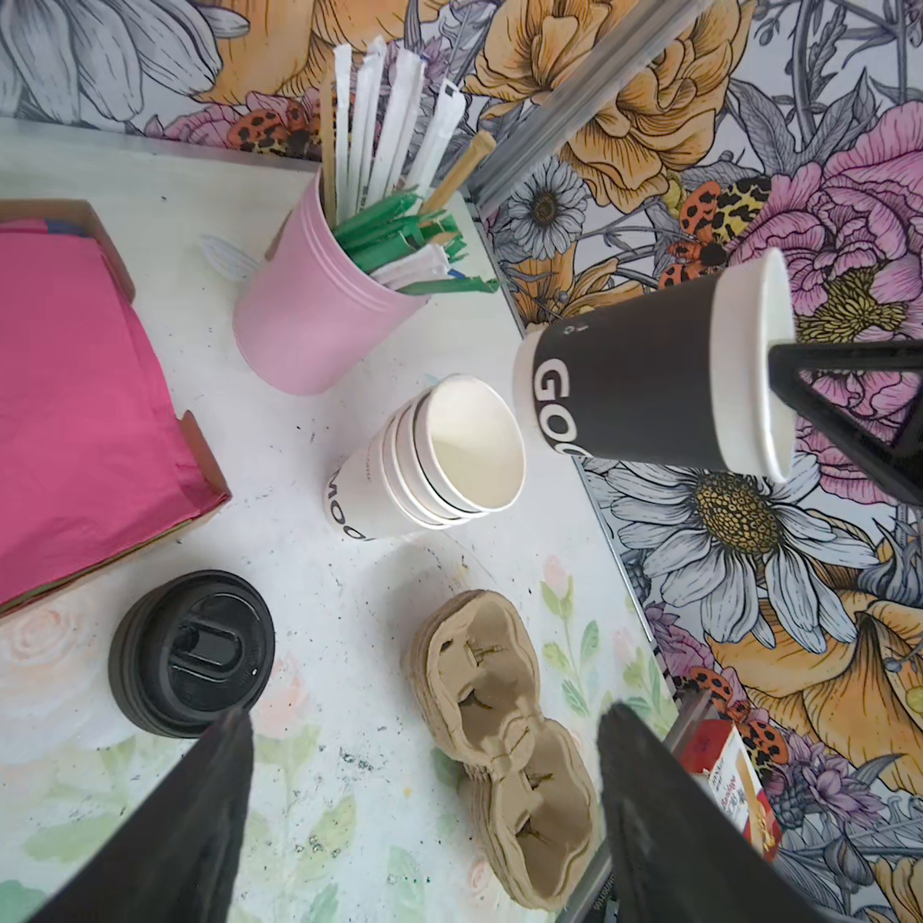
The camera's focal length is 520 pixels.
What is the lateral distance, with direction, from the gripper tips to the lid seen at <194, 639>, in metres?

0.139 m left.

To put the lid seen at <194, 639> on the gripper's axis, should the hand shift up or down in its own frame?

Down.

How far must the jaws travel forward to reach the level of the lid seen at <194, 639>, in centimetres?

Approx. 16.2 cm.

